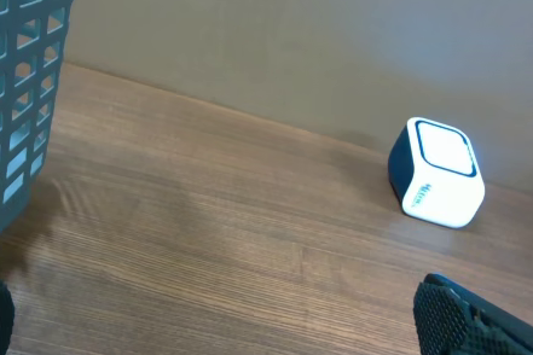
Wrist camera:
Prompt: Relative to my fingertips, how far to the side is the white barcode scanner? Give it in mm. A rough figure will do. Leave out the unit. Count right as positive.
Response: 256

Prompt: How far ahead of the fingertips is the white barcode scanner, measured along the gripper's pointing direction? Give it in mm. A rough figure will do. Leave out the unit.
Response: 327

